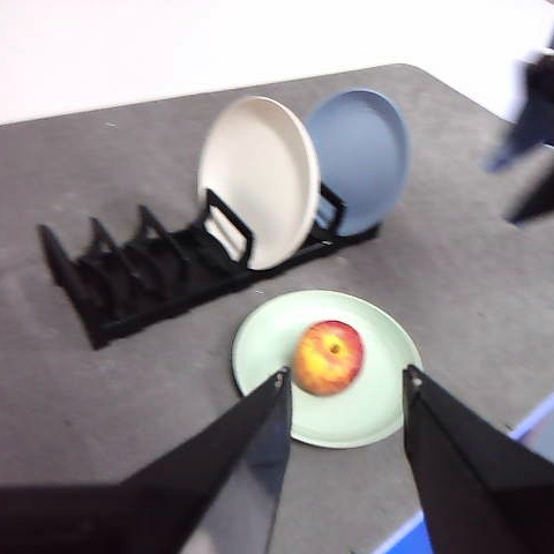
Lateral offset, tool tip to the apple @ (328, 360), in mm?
20 millimetres left
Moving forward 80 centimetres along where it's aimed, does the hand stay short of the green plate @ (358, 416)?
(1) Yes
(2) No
(2)
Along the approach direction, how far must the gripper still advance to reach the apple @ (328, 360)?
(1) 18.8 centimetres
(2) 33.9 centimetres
(2)
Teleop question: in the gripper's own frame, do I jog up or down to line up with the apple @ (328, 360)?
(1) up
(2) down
(2)
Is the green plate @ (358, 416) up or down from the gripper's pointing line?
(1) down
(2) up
(1)
